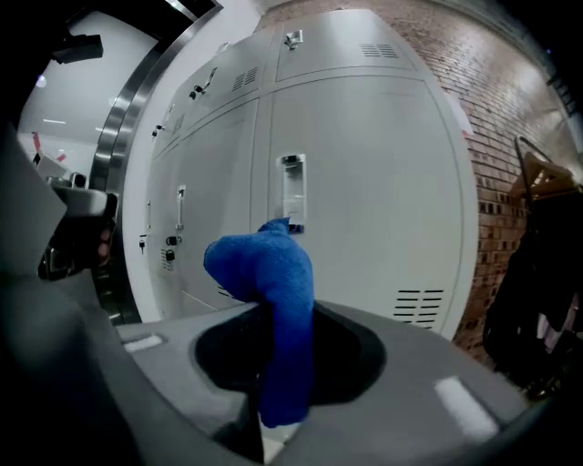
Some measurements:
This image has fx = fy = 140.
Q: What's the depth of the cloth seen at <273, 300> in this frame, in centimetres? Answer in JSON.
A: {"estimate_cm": 8.7}
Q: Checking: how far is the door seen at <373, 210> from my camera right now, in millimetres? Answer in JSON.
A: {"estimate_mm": 147}
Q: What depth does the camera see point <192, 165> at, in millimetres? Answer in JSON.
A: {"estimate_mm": 260}
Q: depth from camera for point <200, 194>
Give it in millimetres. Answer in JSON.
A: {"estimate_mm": 249}
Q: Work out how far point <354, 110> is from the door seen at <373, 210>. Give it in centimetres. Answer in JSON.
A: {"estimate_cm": 14.3}
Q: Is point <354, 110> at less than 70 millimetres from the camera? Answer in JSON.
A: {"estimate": false}
